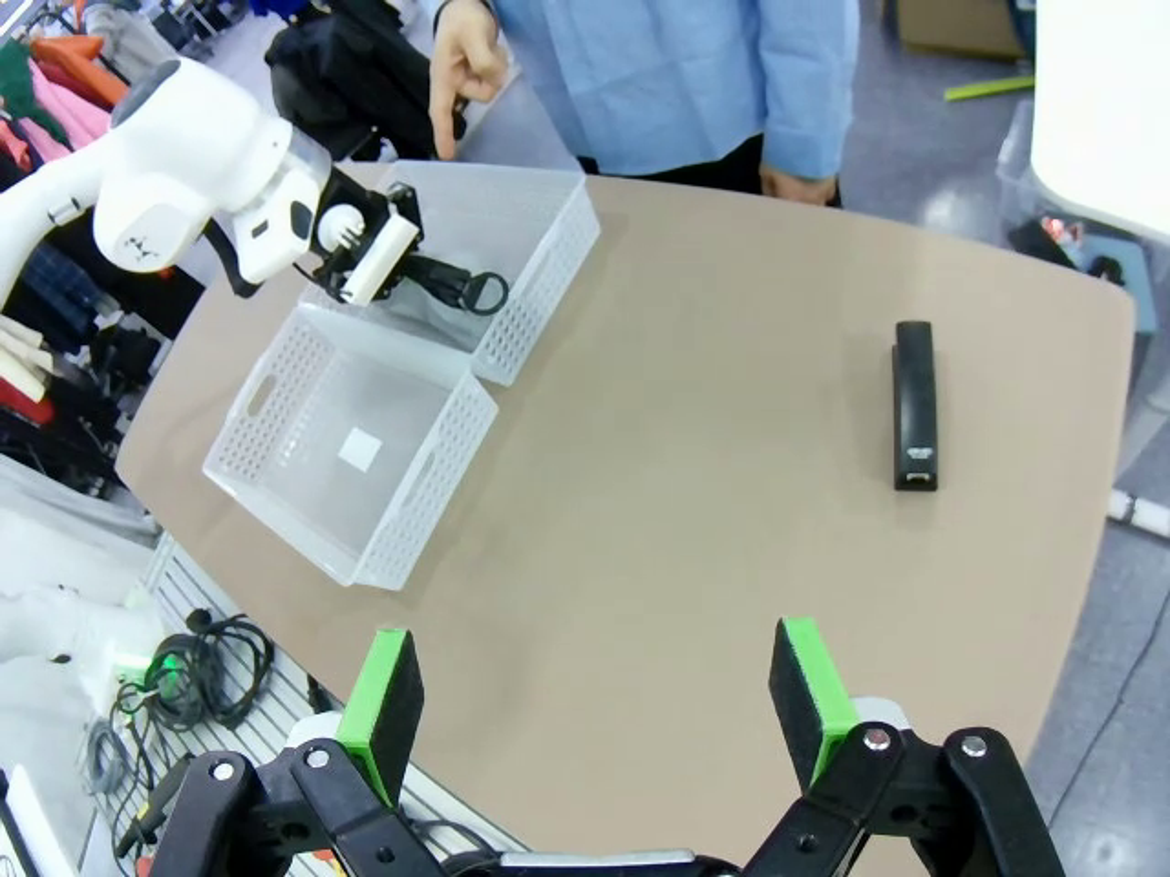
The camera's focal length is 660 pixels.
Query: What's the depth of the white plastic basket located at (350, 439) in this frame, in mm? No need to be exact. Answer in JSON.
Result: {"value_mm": 671}
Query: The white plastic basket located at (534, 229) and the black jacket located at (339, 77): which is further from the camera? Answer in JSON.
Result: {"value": "black jacket"}
